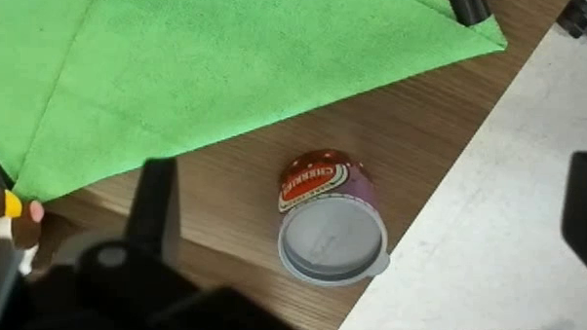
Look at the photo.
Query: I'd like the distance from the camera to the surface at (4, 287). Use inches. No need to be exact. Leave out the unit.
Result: 4
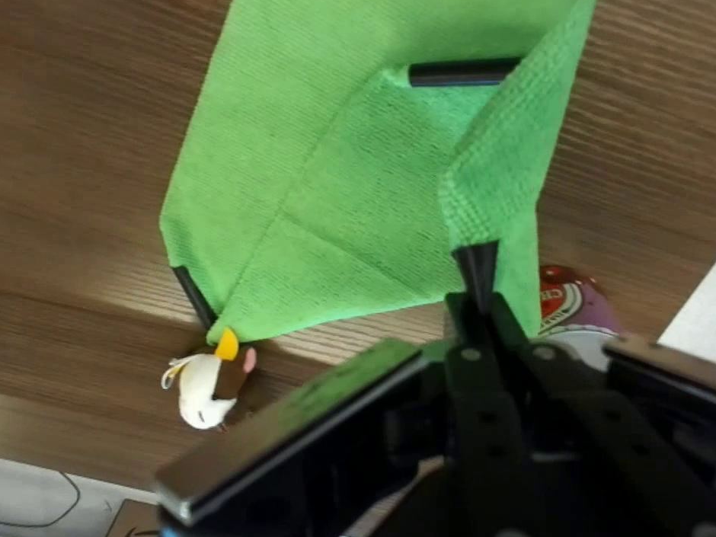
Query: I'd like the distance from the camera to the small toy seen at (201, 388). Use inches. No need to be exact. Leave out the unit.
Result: 13
